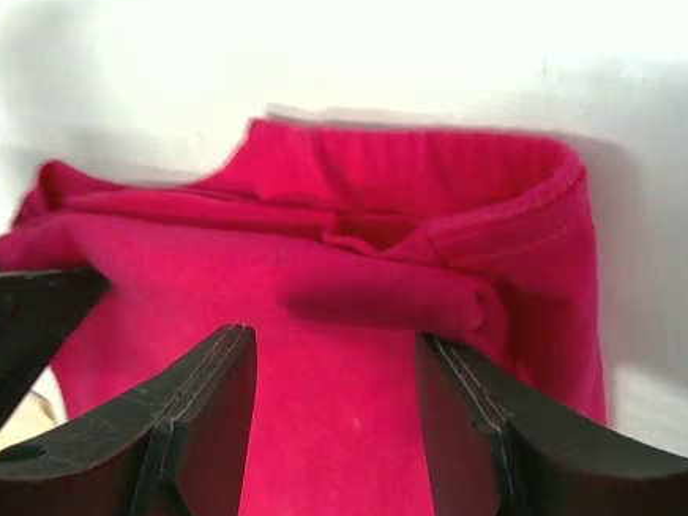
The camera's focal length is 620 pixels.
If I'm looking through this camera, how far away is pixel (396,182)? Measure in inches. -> Roughly 5.9 in
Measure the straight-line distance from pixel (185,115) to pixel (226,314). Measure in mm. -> Roughly 67 mm
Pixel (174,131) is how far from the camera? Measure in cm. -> Roughly 21.0 cm
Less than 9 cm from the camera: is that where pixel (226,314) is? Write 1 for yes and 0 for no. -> 0
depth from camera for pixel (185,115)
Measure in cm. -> Roughly 20.3 cm
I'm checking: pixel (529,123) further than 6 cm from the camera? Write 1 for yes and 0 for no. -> 1
